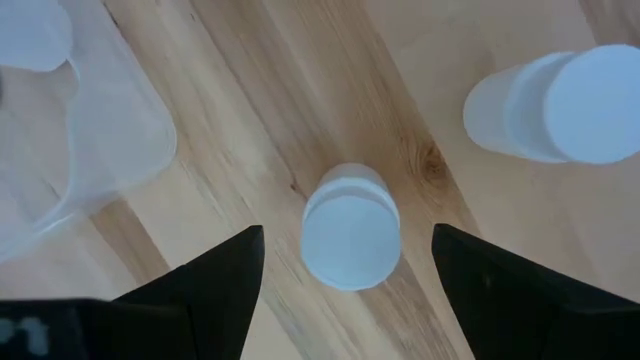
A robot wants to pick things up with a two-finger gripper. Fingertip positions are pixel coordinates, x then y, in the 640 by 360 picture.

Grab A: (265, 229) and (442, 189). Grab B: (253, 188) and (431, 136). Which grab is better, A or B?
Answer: A

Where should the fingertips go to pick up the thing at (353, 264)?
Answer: [[286, 213], [420, 220]]

